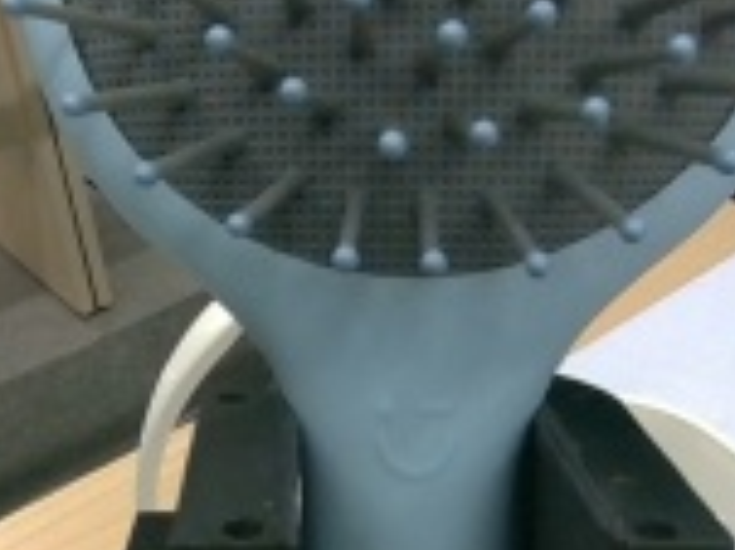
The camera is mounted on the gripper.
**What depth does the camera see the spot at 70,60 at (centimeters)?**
Its depth is about 8.8 centimeters.

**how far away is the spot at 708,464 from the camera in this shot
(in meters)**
I'd estimate 0.242 meters.

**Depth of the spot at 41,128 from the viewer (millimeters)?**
1681 millimeters.

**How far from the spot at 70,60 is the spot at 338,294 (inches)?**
Best guess: 1.2 inches.

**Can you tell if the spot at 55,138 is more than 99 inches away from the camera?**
No

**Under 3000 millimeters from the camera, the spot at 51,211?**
Yes

